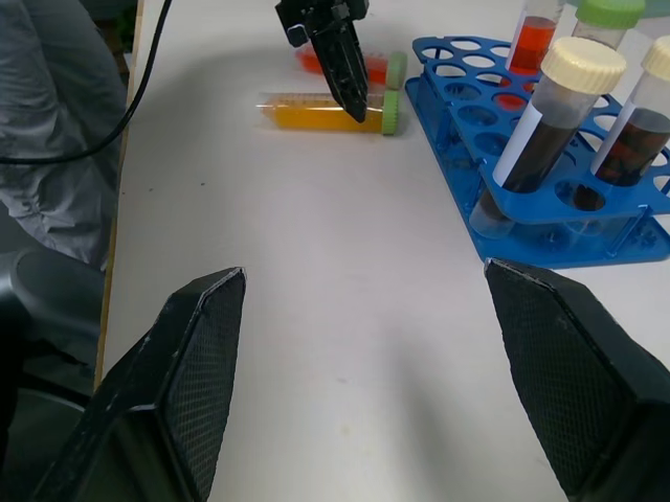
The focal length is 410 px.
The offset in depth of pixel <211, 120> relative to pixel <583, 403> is 0.294 metres.
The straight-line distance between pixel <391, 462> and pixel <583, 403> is 0.135 metres.
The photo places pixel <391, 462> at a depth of 0.181 metres.
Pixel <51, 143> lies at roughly 0.736 metres from the camera.
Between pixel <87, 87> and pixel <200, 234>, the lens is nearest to pixel <200, 234>.
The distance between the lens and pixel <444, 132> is 0.319 metres.
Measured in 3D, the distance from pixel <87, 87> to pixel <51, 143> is 0.155 metres.
